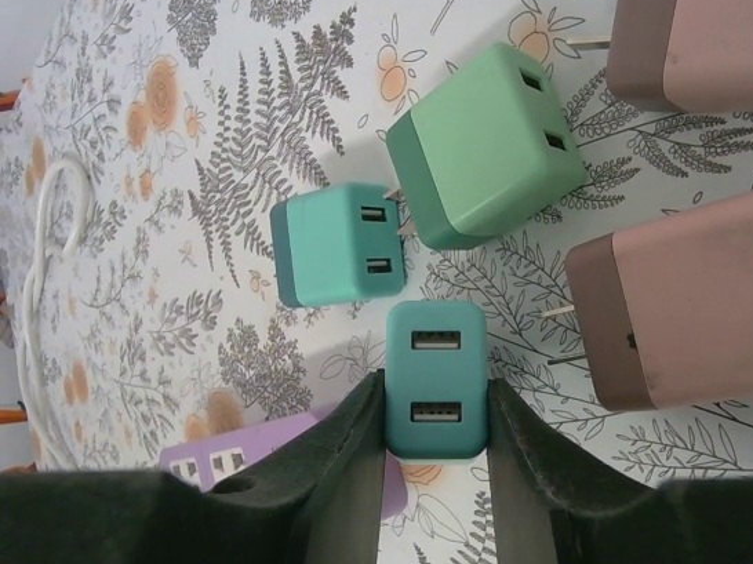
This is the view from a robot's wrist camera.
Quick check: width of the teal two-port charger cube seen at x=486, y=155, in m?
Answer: About 0.050 m.
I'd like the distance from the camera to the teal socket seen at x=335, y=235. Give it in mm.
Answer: The camera is 184 mm from the teal socket seen at x=335, y=235.
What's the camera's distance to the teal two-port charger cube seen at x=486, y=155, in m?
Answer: I'd say 0.140 m.
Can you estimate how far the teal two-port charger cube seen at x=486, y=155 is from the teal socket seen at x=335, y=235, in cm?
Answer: The distance is about 6.6 cm.
